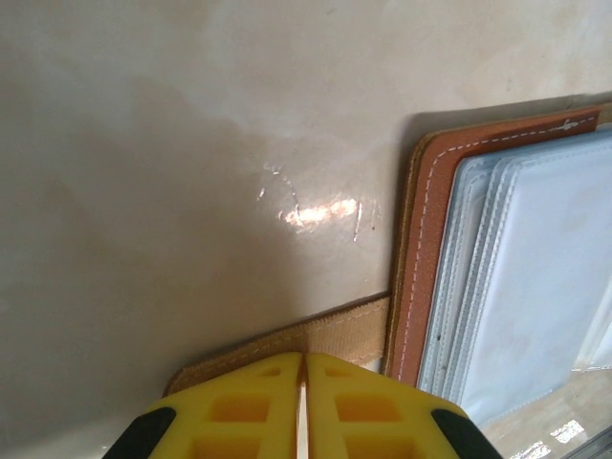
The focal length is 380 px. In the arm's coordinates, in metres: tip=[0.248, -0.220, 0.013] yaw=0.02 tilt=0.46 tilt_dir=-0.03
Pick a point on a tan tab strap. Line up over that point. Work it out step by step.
Tan tab strap: pixel (330, 336)
Where the gripper would land: (300, 365)
Offset right in the image ≈ 0.007 m
Offset up in the image ≈ 0.009 m
Image right, in the arm's axes = (cos(yaw), sin(yaw)) = (cos(0.02), sin(0.02)) = (1.000, 0.020)
Image up, in the arm's axes = (-sin(yaw), cos(yaw)) = (-0.020, 1.000)
Move = offset right × image right + offset up × image up = 0.007 × (1.000, 0.020) + 0.009 × (-0.020, 1.000) = (0.007, 0.009) m
New position = tip + move = (0.248, -0.220) + (0.007, 0.009) = (0.255, -0.211) m
Length of the move = √(0.007² + 0.009²) = 0.011 m
Lined up before moving (within 0.02 m)? 0.011 < 0.02, so yes
